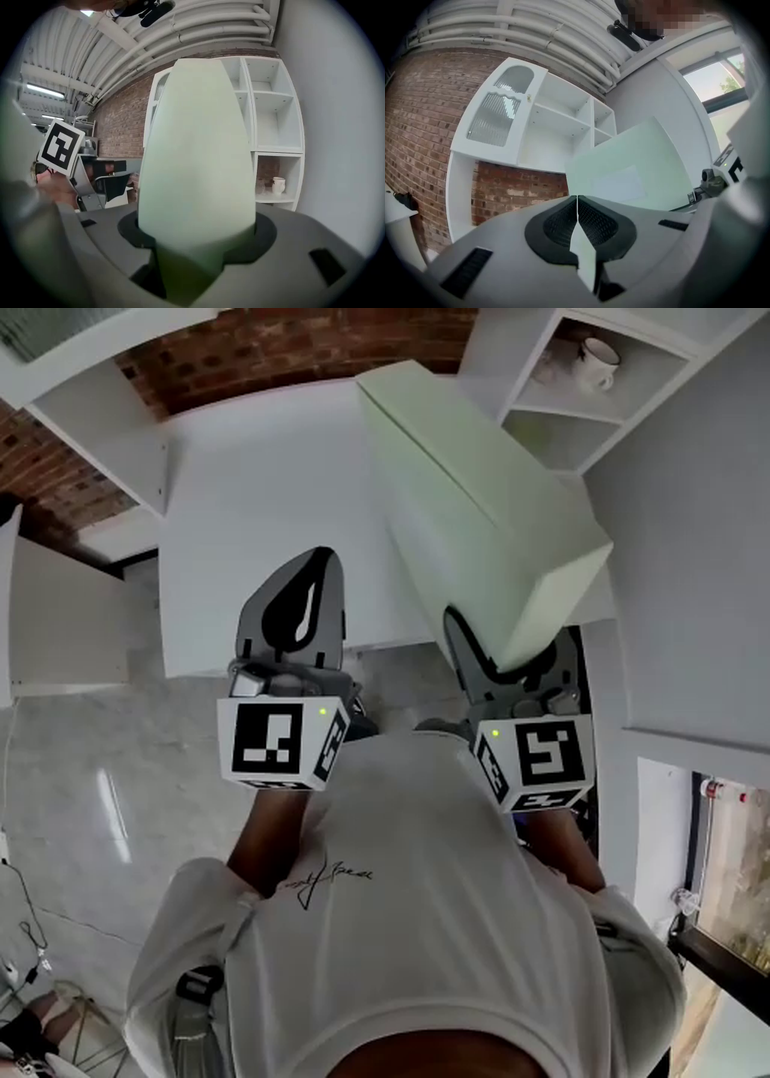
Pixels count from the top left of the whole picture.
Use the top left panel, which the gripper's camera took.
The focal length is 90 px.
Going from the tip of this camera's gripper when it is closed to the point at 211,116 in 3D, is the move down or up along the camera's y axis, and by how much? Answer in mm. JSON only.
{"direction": "up", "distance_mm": 81}

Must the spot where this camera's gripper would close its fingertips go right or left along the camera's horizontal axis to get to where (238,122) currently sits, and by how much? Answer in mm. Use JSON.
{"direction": "right", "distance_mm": 41}

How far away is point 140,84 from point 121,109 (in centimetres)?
55.9

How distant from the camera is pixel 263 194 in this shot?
44.3cm

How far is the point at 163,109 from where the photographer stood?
69 mm

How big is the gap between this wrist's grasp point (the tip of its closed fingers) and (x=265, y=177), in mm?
797

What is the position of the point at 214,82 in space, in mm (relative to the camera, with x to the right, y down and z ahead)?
(20, -73, 79)

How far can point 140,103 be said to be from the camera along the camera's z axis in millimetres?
1099

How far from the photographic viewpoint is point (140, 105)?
42.99 inches

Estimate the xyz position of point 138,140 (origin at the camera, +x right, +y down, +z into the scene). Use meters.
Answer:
(-0.729, -0.171, 1.075)

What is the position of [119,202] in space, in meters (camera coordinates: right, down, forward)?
(-0.929, 0.611, 0.857)

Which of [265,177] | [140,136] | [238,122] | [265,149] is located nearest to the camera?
[238,122]

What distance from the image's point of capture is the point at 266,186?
620mm

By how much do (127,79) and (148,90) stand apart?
85.8cm

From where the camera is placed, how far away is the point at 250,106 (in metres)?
0.399

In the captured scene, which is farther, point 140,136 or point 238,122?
point 140,136

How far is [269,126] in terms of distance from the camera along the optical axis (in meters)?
0.561

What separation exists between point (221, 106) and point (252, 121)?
44.2 centimetres

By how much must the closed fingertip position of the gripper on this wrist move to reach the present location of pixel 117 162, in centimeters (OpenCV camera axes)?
(-12.1, -3.9, 1.8)

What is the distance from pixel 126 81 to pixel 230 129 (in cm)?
231.0

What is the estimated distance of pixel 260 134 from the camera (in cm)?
58.9

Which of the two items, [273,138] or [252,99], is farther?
[273,138]

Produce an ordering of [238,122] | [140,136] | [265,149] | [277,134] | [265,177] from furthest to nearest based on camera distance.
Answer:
[140,136], [265,177], [277,134], [265,149], [238,122]

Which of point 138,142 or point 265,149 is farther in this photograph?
point 138,142

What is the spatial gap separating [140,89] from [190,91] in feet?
5.439

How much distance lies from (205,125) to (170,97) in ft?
0.145

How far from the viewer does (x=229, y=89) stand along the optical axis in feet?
0.256
